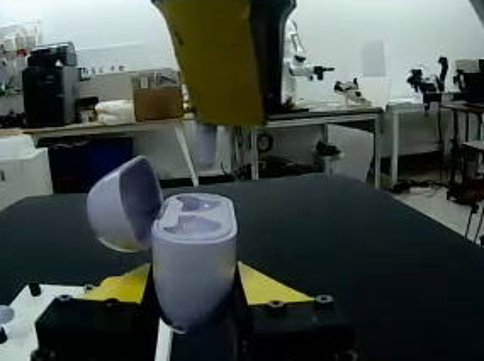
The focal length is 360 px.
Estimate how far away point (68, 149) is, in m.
2.653
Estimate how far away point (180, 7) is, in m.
0.080
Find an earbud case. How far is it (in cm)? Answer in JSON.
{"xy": [196, 244], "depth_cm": 9.7}
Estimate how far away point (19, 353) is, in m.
0.214
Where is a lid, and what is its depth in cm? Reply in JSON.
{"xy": [118, 204], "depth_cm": 10.1}
